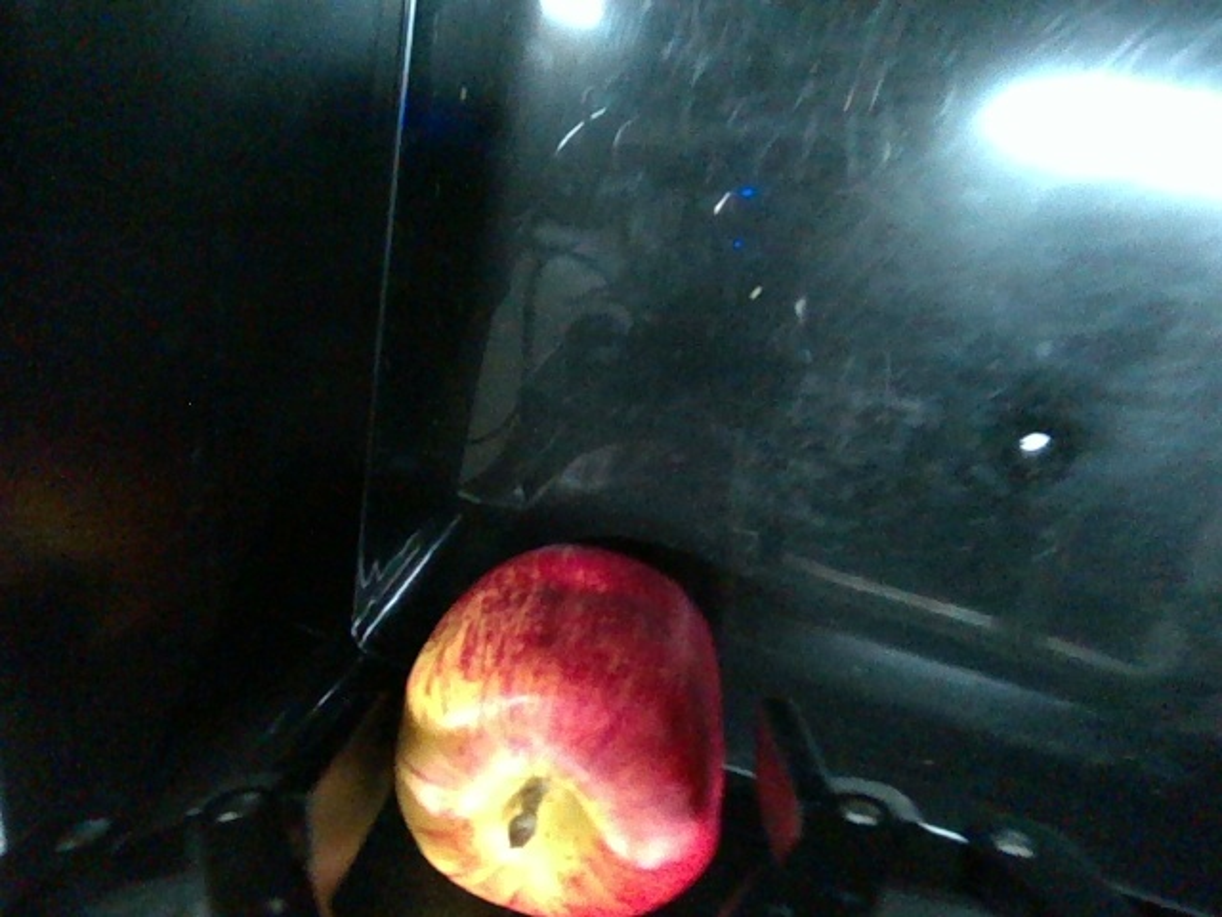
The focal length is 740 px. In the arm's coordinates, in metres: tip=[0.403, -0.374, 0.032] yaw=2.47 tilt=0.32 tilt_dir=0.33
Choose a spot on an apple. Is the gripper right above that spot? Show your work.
Apple: pixel (554, 734)
Going straight down, the gripper lands at: (570, 746)
Gap right in the image ≈ 0.004 m
Gap up in the image ≈ 0.024 m
Image right, in the arm's axes = (cos(yaw), sin(yaw)) = (cos(2.47), sin(2.47)) = (-0.783, 0.622)
Image up, in the arm's axes = (-sin(yaw), cos(yaw)) = (-0.622, -0.783)
Move = gap right · image right + gap up · image up = 0.004 · (-0.783, 0.622) + 0.024 · (-0.622, -0.783) = (-0.018, -0.016) m
New position = tip + move = (0.403, -0.374) + (-0.018, -0.016) = (0.385, -0.390) m
Distance to move = √((-0.018)² + (-0.016)²) = 0.024 m
Lined up (within 0.02 m)? 0.024 ≥ 0.02, so no
